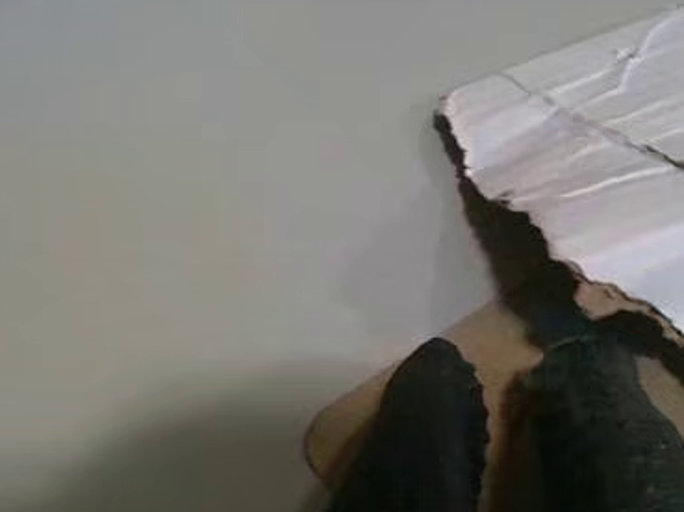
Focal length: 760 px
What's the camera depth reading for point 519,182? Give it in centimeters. 12.4 cm
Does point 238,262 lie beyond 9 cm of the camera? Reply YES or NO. YES
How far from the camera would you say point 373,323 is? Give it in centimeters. 10.8 cm
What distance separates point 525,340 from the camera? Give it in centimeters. 10.9 cm
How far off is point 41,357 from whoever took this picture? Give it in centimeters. 10.2 cm
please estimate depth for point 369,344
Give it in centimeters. 10.6 cm
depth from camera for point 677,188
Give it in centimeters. 11.9 cm
